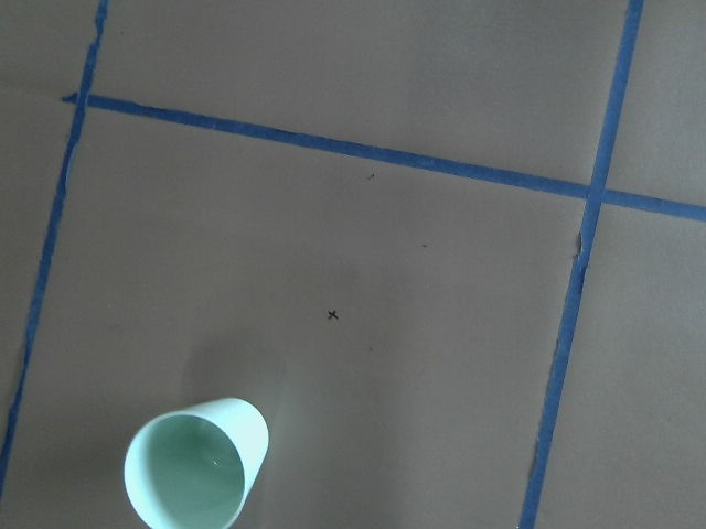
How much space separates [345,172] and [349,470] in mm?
220

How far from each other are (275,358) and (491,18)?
29.9 cm

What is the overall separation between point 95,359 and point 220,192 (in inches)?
6.48

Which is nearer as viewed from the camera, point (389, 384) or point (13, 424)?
point (389, 384)

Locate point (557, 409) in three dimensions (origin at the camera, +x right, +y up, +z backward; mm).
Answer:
(143, -103, -359)

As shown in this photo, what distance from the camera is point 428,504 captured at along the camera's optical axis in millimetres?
367

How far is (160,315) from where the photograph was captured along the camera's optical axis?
1.296ft

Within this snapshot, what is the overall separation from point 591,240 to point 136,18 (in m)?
0.390

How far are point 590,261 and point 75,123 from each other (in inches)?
16.14

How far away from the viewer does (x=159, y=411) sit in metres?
0.392

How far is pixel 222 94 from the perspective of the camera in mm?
397

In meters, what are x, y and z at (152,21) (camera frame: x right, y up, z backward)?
(-0.161, 0.193, -0.406)

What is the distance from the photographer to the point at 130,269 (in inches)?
15.73

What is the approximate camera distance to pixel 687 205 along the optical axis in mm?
354

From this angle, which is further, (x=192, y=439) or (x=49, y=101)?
(x=49, y=101)

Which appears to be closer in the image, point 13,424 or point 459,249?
point 459,249

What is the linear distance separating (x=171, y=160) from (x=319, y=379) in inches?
8.07

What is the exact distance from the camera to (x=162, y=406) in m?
0.392

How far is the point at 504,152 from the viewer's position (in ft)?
1.213

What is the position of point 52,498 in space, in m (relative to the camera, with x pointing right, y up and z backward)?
(-0.238, -0.186, -0.399)

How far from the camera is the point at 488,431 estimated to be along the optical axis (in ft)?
1.193
